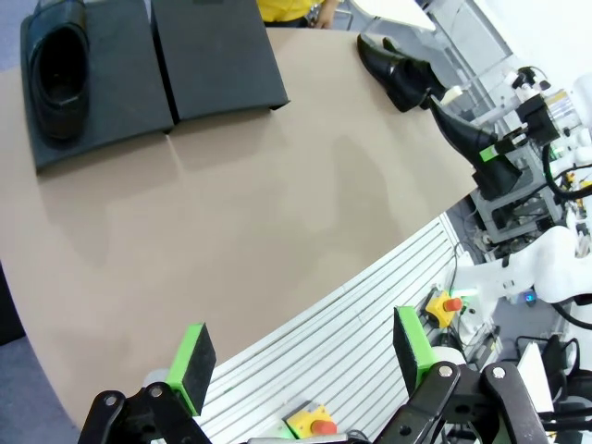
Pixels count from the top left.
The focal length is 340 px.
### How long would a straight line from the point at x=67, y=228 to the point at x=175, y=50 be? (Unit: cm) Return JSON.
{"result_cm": 31.4}

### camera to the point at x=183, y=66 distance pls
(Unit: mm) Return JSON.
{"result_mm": 466}

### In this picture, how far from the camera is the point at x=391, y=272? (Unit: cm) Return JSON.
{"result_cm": 86.4}

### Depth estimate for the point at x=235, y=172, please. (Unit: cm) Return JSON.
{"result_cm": 55.7}

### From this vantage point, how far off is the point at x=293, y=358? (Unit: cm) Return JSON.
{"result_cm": 65.6}

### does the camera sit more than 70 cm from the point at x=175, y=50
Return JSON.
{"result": false}

